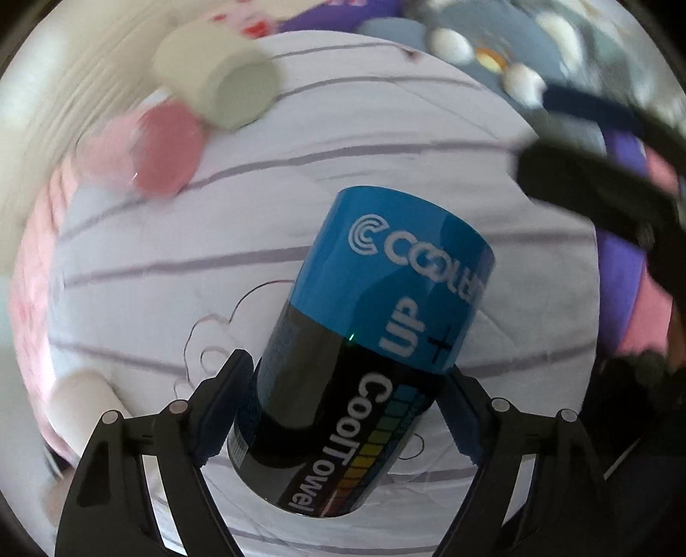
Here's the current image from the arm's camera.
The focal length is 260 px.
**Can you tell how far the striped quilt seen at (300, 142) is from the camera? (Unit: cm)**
15.4

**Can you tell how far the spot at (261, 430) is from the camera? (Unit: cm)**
7.2

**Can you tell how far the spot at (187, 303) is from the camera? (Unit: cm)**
15.0

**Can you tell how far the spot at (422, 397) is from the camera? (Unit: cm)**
7.2

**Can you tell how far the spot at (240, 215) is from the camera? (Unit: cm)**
15.3

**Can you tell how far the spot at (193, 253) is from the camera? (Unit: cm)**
15.4

